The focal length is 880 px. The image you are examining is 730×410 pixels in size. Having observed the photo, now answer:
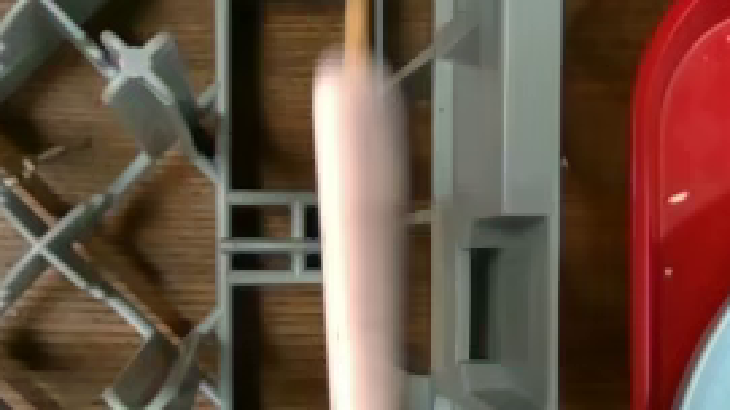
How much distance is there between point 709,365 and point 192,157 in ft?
0.46

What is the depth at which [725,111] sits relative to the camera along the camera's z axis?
0.24 metres

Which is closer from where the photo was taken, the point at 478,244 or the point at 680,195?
the point at 478,244

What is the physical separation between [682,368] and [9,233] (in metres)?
0.18

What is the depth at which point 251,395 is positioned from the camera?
8.49 inches

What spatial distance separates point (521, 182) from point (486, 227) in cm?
1.2

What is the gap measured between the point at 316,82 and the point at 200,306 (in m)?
0.06

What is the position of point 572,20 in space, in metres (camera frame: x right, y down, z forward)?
(0.056, -0.049, 0.239)

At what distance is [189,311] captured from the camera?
8.50 inches

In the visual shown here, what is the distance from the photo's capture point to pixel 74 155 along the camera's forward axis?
21.5 cm

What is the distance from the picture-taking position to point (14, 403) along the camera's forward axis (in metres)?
0.21

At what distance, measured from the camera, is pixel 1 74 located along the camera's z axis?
19.8 cm

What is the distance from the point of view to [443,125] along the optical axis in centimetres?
16.0

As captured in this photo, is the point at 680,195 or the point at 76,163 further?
the point at 680,195

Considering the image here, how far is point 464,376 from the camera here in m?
0.14

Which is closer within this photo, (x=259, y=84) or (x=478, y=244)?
(x=478, y=244)

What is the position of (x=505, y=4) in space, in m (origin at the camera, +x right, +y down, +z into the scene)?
(0.020, -0.029, 0.129)

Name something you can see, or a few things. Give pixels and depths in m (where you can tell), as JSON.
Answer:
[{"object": "chopsticks", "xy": [359, 211]}, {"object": "grey dishwasher rack", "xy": [505, 76], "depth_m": 0.128}]
